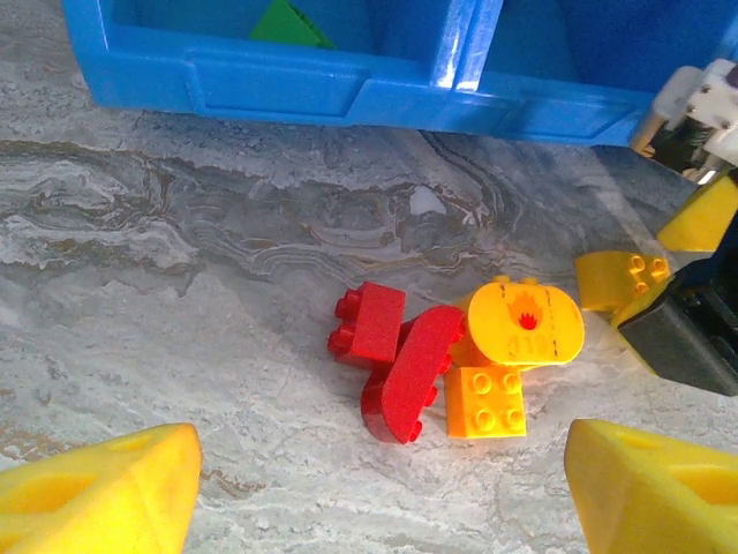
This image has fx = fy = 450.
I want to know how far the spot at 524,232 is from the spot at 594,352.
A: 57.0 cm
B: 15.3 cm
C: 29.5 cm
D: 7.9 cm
D: 7.9 cm
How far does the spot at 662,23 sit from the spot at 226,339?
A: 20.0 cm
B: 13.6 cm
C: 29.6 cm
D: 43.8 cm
C: 29.6 cm
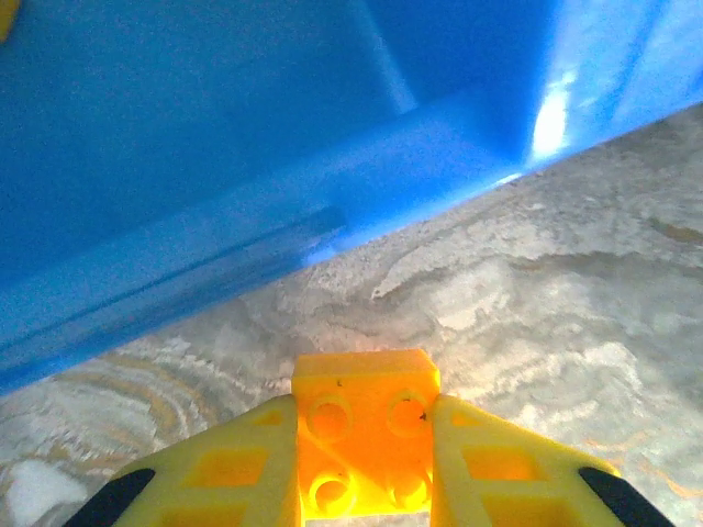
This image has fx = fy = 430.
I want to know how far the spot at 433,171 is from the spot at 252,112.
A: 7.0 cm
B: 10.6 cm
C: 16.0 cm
A: 7.0 cm
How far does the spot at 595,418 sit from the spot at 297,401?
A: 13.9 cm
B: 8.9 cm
B: 8.9 cm
